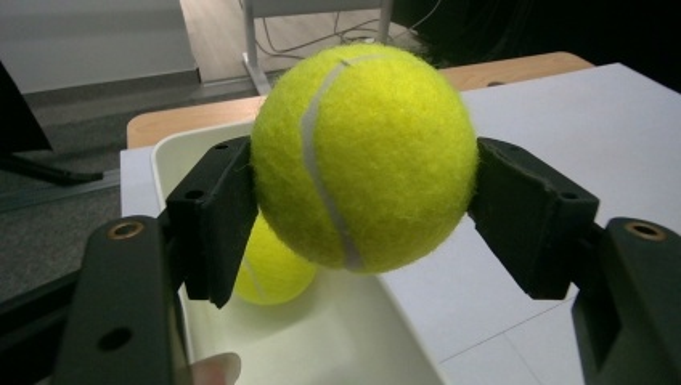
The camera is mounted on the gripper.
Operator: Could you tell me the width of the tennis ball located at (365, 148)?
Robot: Roughly 5.4 cm.
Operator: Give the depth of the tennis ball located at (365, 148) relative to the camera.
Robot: It's 7.0 cm away.
